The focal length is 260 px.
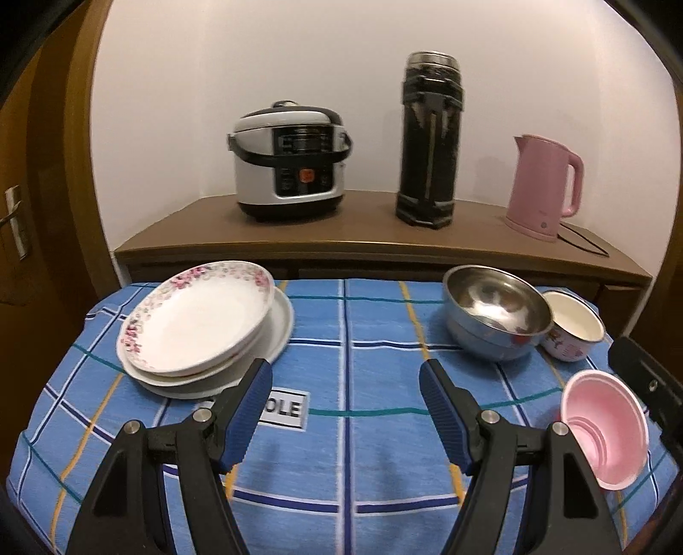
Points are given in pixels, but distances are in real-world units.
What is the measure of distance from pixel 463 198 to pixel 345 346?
26.35 inches

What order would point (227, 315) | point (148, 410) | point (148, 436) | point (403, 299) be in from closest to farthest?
point (148, 436), point (148, 410), point (227, 315), point (403, 299)

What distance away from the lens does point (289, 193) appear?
1.294 feet

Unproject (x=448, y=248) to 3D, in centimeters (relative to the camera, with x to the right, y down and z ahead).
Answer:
(15.7, -6.8, 36.7)

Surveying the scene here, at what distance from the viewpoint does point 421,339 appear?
0.27 metres

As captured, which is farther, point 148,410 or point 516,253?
point 516,253

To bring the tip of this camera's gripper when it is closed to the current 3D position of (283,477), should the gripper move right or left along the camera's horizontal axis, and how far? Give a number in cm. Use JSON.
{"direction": "left", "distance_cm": 4.1}

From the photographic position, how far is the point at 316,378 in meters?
0.22

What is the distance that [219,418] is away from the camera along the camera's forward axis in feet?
0.23

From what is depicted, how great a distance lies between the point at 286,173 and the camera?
377mm

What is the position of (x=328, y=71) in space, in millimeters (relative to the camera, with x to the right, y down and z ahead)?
(-43, -600, 516)

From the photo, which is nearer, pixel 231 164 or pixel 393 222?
pixel 393 222

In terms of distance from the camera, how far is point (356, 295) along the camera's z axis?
0.33 meters

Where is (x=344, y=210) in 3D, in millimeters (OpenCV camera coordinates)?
(2, -169, 511)

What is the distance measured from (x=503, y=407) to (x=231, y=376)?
24.2 cm

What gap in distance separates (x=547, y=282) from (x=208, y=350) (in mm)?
553

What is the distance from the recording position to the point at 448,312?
0.782ft

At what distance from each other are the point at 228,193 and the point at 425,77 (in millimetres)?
628

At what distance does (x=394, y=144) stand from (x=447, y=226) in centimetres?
33.8

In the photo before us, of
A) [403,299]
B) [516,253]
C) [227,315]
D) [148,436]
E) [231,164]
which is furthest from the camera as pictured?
[231,164]

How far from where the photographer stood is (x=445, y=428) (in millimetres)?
81

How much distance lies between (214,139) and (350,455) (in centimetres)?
82.0

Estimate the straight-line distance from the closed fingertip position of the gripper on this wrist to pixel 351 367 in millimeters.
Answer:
108

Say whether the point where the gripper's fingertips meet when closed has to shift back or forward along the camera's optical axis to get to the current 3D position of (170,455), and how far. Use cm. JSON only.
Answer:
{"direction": "back", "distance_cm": 7.2}

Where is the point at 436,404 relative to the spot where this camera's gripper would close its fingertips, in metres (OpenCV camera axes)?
(0.036, 0.008, -0.040)

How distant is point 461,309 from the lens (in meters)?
0.21

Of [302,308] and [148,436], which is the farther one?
[302,308]
